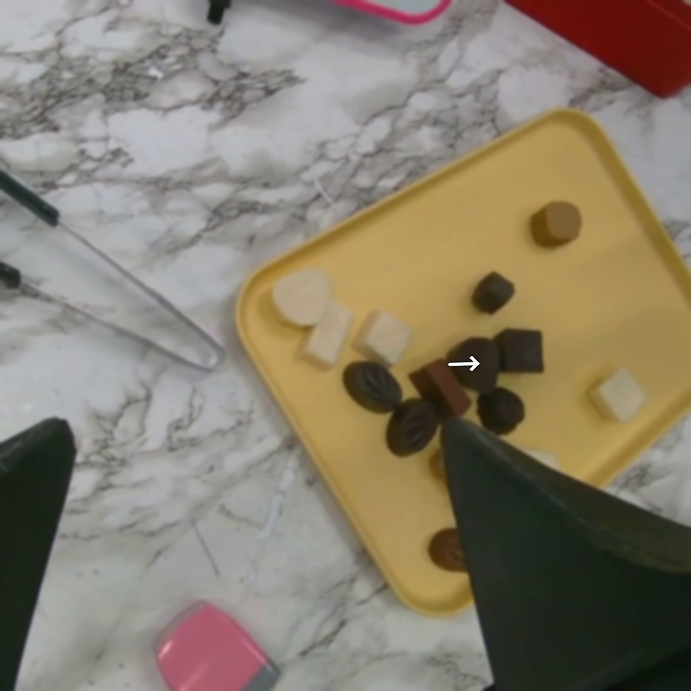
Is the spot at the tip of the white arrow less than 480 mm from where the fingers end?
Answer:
Yes.
